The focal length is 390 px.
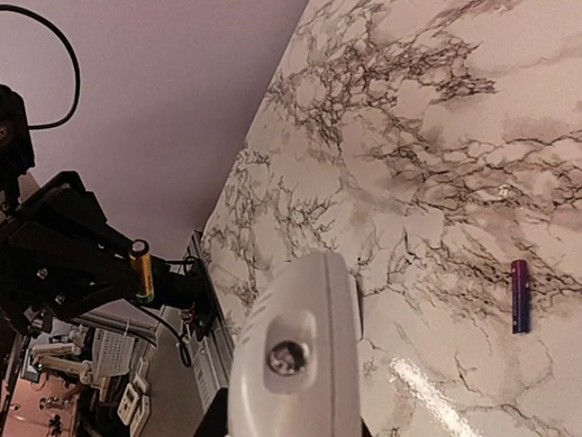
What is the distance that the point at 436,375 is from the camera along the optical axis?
234 mm

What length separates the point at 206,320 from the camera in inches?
24.00

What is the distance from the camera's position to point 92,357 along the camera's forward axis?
113.5cm

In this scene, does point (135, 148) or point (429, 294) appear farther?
point (135, 148)

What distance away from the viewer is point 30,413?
2.856m

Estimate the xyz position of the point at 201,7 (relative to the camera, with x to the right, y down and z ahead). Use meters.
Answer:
(-0.180, -0.435, 0.702)

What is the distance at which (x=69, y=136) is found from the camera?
2.266 feet

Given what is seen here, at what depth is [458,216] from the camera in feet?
0.862

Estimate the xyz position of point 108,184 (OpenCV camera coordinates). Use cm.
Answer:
(-38.5, -7.0, 75.4)

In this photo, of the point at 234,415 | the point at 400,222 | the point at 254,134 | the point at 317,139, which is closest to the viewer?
the point at 234,415

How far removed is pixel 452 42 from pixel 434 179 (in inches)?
5.41

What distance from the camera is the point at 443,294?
0.253 m

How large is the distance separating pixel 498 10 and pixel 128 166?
2.354 ft

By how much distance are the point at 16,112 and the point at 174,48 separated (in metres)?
0.629

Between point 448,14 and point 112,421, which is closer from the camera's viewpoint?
point 448,14

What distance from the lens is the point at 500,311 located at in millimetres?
210

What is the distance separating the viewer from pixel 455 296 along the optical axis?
0.801ft

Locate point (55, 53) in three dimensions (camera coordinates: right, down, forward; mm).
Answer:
(-468, -329, 625)

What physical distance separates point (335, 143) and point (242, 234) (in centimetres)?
23.6

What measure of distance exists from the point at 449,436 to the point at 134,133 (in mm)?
748

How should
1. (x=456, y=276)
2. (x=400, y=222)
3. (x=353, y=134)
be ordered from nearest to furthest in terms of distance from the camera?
(x=456, y=276), (x=400, y=222), (x=353, y=134)

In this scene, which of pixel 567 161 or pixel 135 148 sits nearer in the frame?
pixel 567 161

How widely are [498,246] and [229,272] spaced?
450mm
